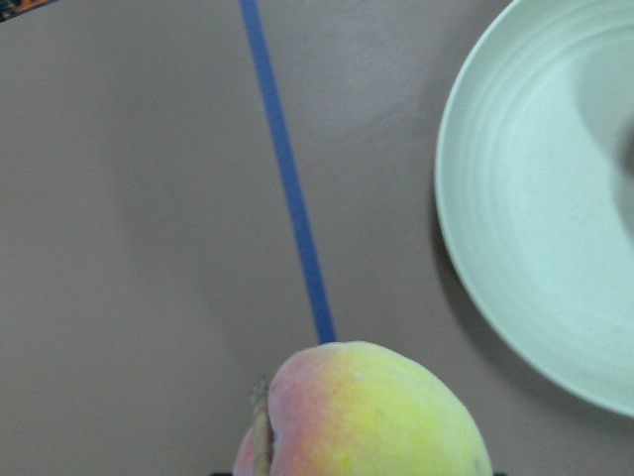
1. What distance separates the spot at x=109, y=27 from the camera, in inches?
11.8
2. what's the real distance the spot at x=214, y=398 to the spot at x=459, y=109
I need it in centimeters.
21.0
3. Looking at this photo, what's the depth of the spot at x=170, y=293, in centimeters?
27.6
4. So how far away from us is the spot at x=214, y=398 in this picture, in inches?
10.5
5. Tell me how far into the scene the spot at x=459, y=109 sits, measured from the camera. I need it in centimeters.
23.7
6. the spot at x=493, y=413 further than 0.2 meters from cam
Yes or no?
Yes.
